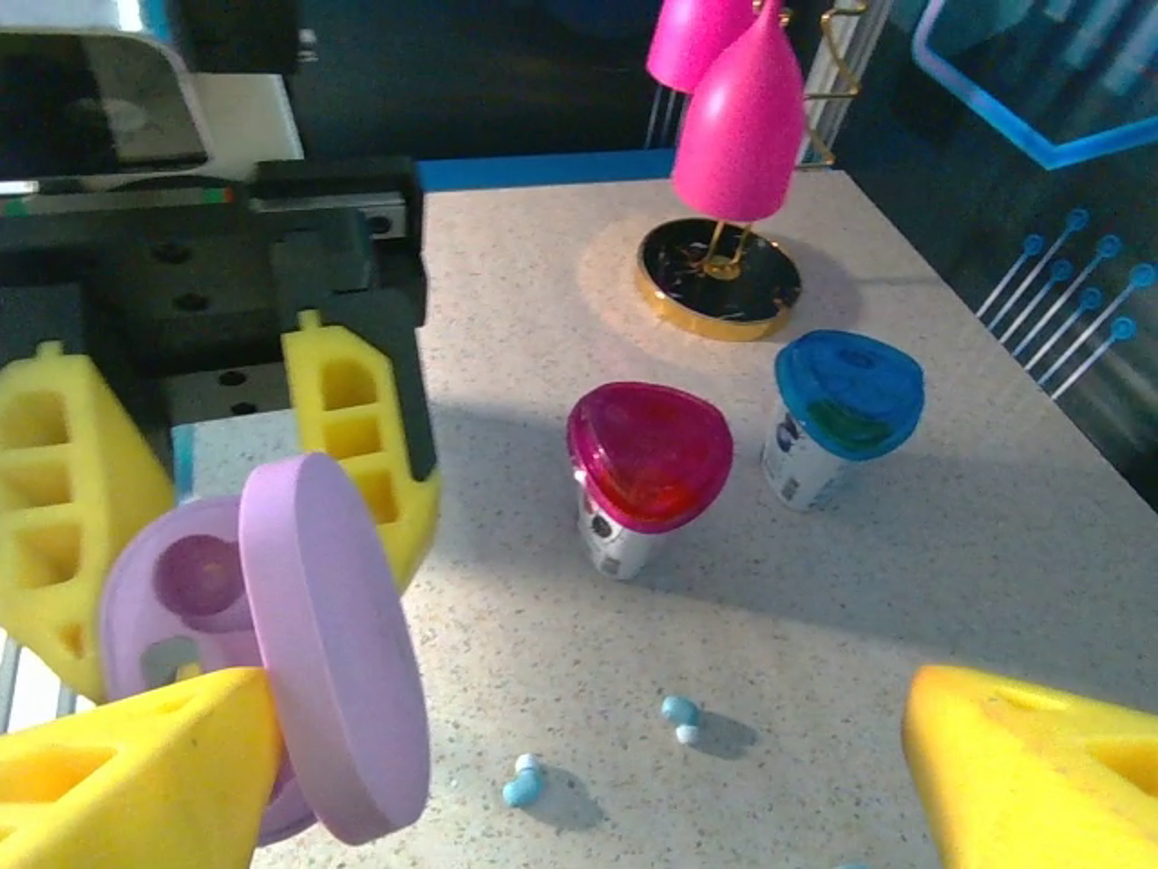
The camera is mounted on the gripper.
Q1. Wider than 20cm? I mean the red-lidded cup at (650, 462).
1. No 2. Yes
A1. 1.

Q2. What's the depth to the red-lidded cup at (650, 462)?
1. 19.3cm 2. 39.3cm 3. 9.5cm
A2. 2.

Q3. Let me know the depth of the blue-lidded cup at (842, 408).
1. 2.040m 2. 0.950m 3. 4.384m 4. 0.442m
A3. 4.

